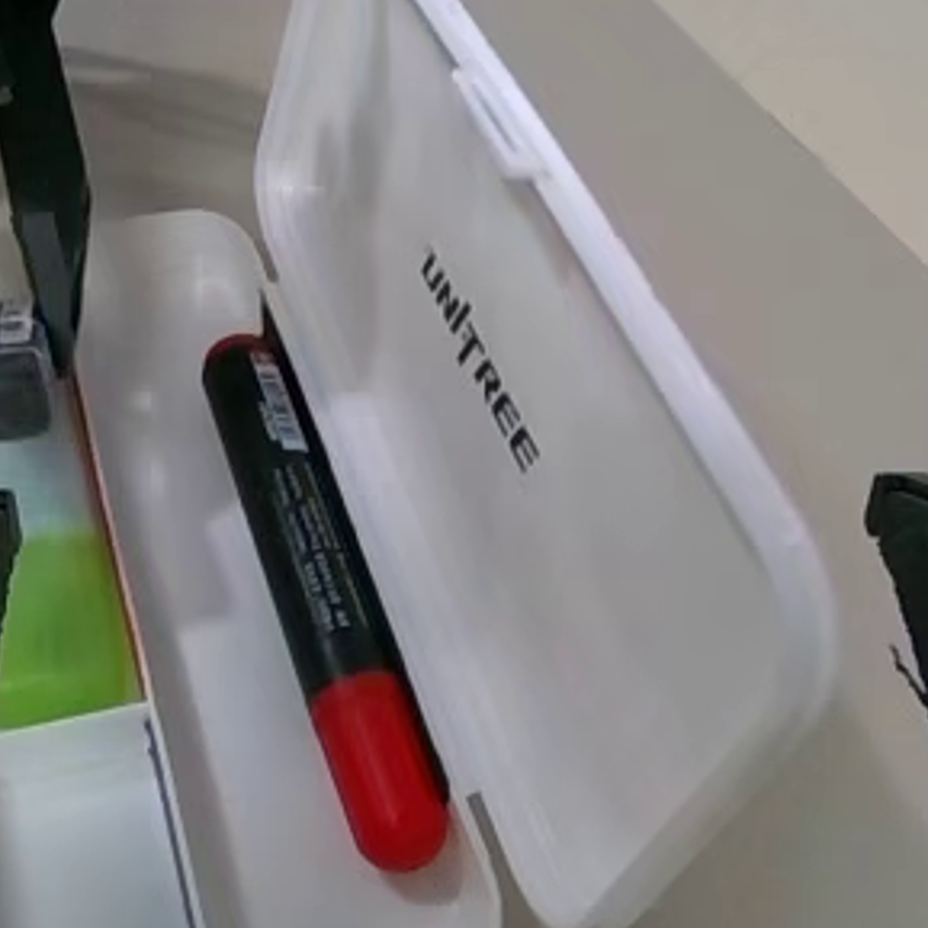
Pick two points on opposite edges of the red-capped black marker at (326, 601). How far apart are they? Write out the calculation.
Actual span ≈ 1.8 cm
Opposite edges: (280, 618), (370, 586)
Apparent span = √((370 − 280)² + (618 − 586)²) = 96 px
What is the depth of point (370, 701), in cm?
22.0
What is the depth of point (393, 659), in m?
0.228
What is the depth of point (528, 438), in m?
0.198
